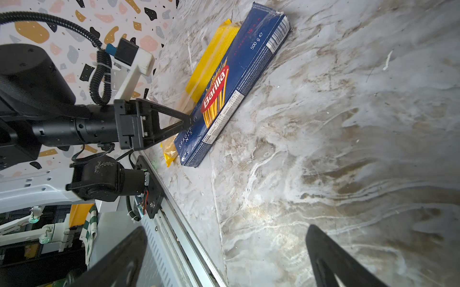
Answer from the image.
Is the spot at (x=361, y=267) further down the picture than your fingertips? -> yes
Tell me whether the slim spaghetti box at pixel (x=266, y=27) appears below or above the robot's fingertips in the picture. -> above
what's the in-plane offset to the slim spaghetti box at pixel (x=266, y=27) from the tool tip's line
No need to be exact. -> right: 5 centimetres, up: 12 centimetres
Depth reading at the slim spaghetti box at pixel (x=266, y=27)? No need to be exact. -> around 22 centimetres
